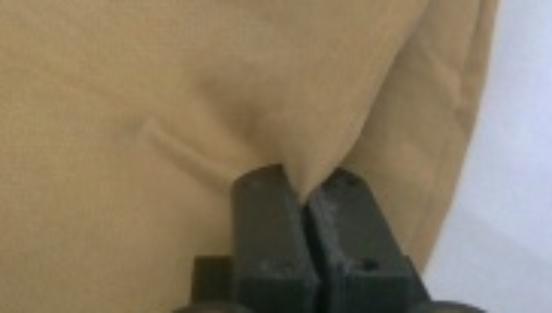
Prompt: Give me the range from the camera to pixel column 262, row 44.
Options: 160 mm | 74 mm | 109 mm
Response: 109 mm

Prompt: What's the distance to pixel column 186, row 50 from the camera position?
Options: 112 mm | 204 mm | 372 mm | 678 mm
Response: 112 mm

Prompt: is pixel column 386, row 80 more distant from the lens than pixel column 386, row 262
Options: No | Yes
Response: Yes

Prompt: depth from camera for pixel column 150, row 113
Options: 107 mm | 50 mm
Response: 107 mm

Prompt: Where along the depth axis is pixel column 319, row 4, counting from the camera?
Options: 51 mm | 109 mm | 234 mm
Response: 109 mm

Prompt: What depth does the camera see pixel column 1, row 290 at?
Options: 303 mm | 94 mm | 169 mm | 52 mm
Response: 94 mm

